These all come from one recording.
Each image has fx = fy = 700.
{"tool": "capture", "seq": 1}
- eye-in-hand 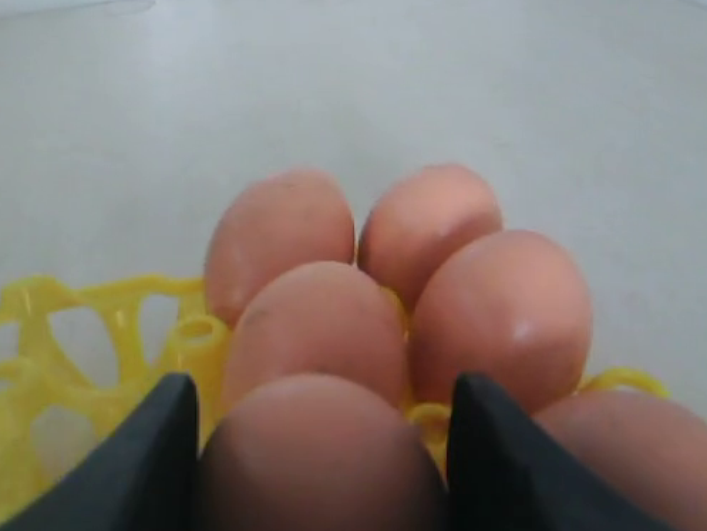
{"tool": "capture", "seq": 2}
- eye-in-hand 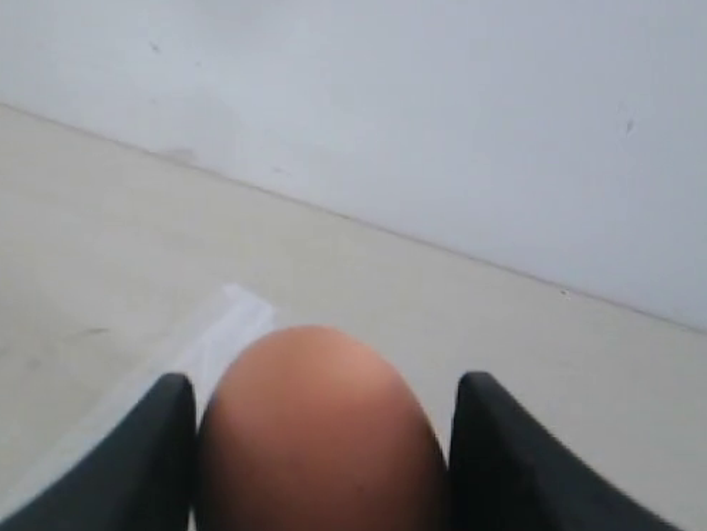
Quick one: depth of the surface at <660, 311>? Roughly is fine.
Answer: Relative to the camera, the surface at <660, 311> sits at a depth of 390mm.
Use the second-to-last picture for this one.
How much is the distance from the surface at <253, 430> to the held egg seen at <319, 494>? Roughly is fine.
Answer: From the surface at <253, 430> to the held egg seen at <319, 494> it is 14mm.
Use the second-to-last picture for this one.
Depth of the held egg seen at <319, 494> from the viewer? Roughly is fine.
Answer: The camera sees the held egg seen at <319, 494> at a depth of 93mm.
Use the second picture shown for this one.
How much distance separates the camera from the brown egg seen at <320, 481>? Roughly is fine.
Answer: The brown egg seen at <320, 481> lies at roughly 96mm from the camera.
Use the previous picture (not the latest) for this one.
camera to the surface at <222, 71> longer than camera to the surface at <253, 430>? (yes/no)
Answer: Yes
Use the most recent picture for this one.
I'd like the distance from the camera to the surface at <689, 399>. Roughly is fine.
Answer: The picture puts the surface at <689, 399> at a depth of 346mm.
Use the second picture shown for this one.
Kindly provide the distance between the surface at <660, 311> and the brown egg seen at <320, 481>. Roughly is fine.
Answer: The straight-line distance between the surface at <660, 311> and the brown egg seen at <320, 481> is 340mm.
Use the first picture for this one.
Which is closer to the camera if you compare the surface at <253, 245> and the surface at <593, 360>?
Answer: From the camera's viewpoint, the closer of the surface at <253, 245> and the surface at <593, 360> is the surface at <253, 245>.
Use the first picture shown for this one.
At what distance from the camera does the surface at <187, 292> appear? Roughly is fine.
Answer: The camera sees the surface at <187, 292> at a depth of 233mm.
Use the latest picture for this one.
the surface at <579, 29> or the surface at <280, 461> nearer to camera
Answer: Comparing the surface at <579, 29> with the surface at <280, 461>, the nearer to the camera is the surface at <280, 461>.
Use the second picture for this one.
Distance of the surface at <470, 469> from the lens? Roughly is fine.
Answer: Measured from the camera, the surface at <470, 469> is 108mm away.
